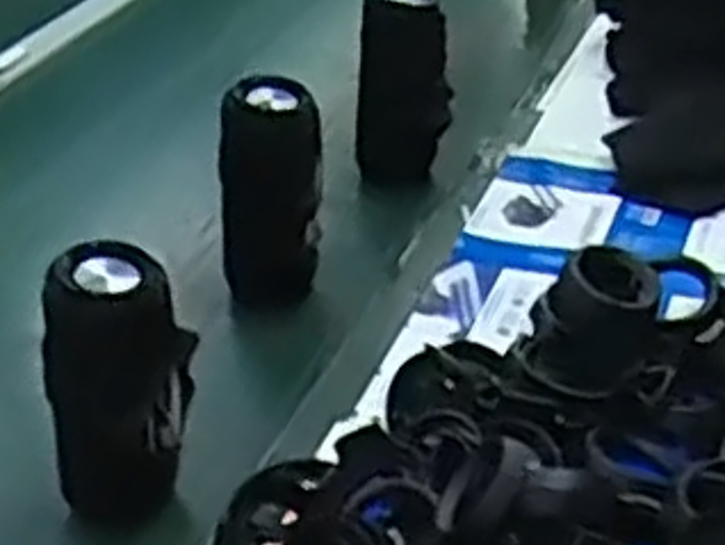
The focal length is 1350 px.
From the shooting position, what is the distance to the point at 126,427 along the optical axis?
0.71 m

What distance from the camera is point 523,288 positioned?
0.90 meters

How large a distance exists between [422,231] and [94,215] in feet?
1.45

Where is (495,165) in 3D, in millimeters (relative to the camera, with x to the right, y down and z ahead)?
(106, -86, 1080)

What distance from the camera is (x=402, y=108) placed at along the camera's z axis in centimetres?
104.6

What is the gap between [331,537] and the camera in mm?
659

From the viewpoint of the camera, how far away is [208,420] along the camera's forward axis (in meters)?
0.97

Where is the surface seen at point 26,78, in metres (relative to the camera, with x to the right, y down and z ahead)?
(-0.337, -0.194, 1.337)

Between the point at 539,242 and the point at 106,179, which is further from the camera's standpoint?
the point at 106,179

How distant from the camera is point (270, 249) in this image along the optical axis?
947mm

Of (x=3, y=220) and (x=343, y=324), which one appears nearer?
(x=343, y=324)

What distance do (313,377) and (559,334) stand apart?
22.4 cm

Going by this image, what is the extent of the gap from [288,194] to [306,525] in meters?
0.32

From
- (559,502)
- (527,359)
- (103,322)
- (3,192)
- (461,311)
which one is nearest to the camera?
(559,502)

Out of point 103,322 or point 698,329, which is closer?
point 103,322

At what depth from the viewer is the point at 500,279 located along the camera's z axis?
921mm

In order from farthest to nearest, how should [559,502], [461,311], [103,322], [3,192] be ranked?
[3,192], [461,311], [103,322], [559,502]

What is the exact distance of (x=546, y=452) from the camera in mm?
722

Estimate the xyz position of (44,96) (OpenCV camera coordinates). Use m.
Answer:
(-0.318, -0.175, 1.333)

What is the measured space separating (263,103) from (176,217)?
276 millimetres

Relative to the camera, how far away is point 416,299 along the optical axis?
2.980ft

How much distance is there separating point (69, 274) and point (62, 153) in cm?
65.9

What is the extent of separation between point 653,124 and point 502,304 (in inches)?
10.75
